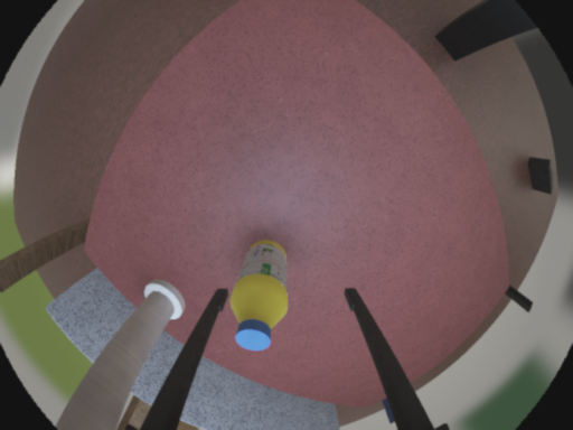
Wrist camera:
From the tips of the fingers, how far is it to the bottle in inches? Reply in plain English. Right now, the bottle is 2.8 in from the gripper tips.
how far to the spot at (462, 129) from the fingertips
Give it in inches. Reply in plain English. The separation between the fingertips and the spot at (462, 129) measures 16.5 in.
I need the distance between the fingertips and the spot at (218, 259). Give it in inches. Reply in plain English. Distance from the fingertips to the spot at (218, 259): 8.5 in.
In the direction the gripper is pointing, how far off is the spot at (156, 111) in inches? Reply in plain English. Along the tool axis, the spot at (156, 111) sits beyond the tool tip by 6.9 in.
